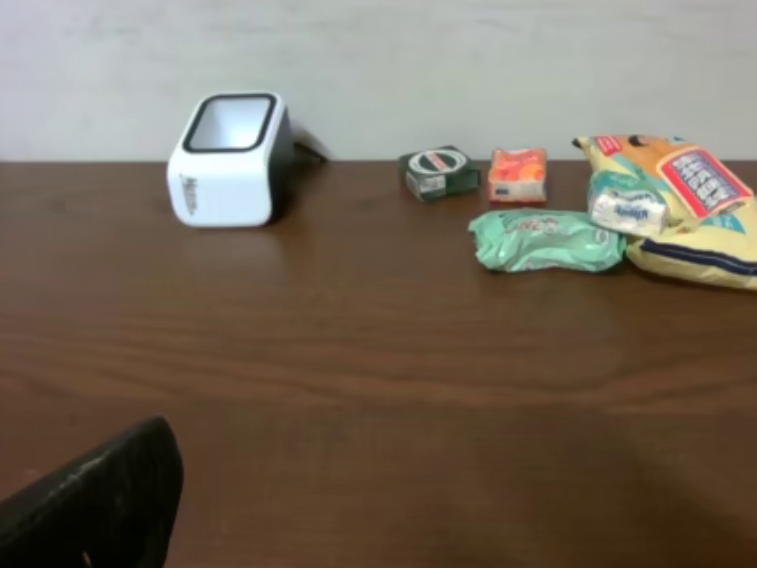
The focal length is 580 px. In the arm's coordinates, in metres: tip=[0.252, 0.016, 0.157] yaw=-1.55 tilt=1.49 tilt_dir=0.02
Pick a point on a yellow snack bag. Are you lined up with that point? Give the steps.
Yellow snack bag: pixel (722, 246)
Spot straight below the gripper: below the picture
Gap right in the picture ≈ 0.170 m
Gap up in the picture ≈ 0.263 m
Picture right, in the arm's axes = (cos(yaw), sin(yaw)) = (cos(-1.55), sin(-1.55)) = (0.021, -1.000)
Picture up, in the arm's axes = (-sin(yaw), cos(yaw)) = (1.000, 0.021)
Move = gap right * picture right + gap up * picture up = 0.170 * (0.021, -1.000) + 0.263 * (1.000, 0.021) = (0.267, -0.164) m
Goal = tip + move = (0.252, 0.016) + (0.267, -0.164) = (0.519, -0.148) m
Length of the move = sqrt(0.267^2 + (-0.164)^2) = 0.313 m
Lined up (within 0.02 m)? 0.313 >= 0.02, so no
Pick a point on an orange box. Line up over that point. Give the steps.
Orange box: pixel (519, 170)
Spot straight below the gripper: below the picture
Gap right in the picture ≈ 0.051 m
Gap up in the picture ≈ 0.409 m
Picture right, in the arm's axes = (cos(yaw), sin(yaw)) = (cos(-1.55), sin(-1.55)) = (0.021, -1.000)
Picture up, in the arm's axes = (-sin(yaw), cos(yaw)) = (1.000, 0.021)
Move = gap right * picture right + gap up * picture up = 0.051 * (0.021, -1.000) + 0.409 * (1.000, 0.021) = (0.410, -0.042) m
Goal = tip + move = (0.252, 0.016) + (0.410, -0.042) = (0.662, -0.026) m
Length of the move = sqrt(0.410^2 + (-0.042)^2) = 0.412 m
Already lined up (within 0.02 m)? 0.412 >= 0.02, so no
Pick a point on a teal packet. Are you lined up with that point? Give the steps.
Teal packet: pixel (529, 239)
Spot straight below the gripper: below the picture
Gap right in the picture ≈ 0.048 m
Gap up in the picture ≈ 0.298 m
Picture right, in the arm's axes = (cos(yaw), sin(yaw)) = (cos(-1.55), sin(-1.55)) = (0.021, -1.000)
Picture up, in the arm's axes = (-sin(yaw), cos(yaw)) = (1.000, 0.021)
Move = gap right * picture right + gap up * picture up = 0.048 * (0.021, -1.000) + 0.298 * (1.000, 0.021) = (0.299, -0.042) m
Goal = tip + move = (0.252, 0.016) + (0.299, -0.042) = (0.551, -0.026) m
Length of the move = sqrt(0.299^2 + (-0.042)^2) = 0.302 m
Lined up (within 0.02 m)? 0.302 >= 0.02, so no
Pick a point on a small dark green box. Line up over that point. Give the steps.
Small dark green box: pixel (439, 172)
Spot straight below the gripper: below the picture
Gap right in the picture ≈ -0.020 m
Gap up in the picture ≈ 0.422 m
Picture right, in the arm's axes = (cos(yaw), sin(yaw)) = (cos(-1.55), sin(-1.55)) = (0.021, -1.000)
Picture up, in the arm's axes = (-sin(yaw), cos(yaw)) = (1.000, 0.021)
Move = gap right * picture right + gap up * picture up = -0.020 * (0.021, -1.000) + 0.422 * (1.000, 0.021) = (0.422, 0.029) m
Goal = tip + move = (0.252, 0.016) + (0.422, 0.029) = (0.674, 0.045) m
Length of the move = sqrt(0.422^2 + 0.029^2) = 0.423 m
Already lined up (within 0.02 m)? 0.423 >= 0.02, so no
